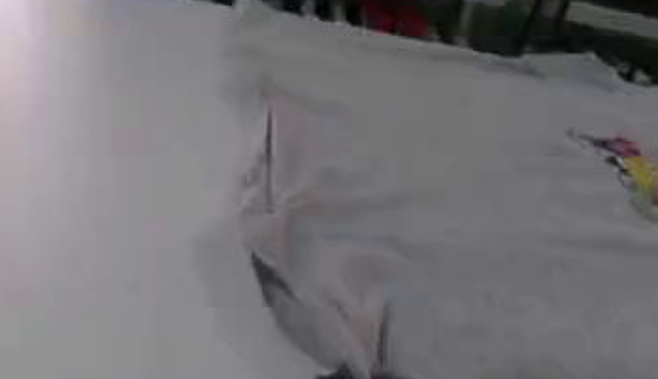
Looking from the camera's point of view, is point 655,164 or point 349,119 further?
point 655,164

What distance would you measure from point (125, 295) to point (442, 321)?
135mm

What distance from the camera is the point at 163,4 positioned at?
21.74 inches

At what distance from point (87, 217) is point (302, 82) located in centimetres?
22.5

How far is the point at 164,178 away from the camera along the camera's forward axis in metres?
0.323

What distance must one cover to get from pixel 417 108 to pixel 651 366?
0.845ft

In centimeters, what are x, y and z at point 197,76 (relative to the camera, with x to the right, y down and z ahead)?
(-9.2, -7.8, 44.1)

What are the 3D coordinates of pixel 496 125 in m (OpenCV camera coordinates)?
(0.128, -0.048, 0.481)

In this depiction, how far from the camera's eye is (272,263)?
0.909ft

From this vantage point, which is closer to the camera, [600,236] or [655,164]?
[600,236]

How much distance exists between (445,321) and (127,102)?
0.236 metres

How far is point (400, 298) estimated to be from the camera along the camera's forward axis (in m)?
0.279

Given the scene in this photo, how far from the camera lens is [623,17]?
4.510 ft

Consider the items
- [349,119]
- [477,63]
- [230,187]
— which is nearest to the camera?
[230,187]

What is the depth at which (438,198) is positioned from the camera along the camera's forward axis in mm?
364

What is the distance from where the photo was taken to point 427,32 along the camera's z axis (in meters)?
1.405

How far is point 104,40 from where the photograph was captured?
1.511 ft

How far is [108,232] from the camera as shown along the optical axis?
27.6 centimetres

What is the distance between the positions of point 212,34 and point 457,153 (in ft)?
0.747

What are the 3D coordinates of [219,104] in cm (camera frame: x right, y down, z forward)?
(-7.1, -5.5, 41.0)

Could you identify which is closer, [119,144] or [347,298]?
[347,298]

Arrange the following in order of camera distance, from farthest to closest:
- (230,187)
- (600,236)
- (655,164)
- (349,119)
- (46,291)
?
(655,164) → (349,119) → (600,236) → (230,187) → (46,291)

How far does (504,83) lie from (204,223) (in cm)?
36.8
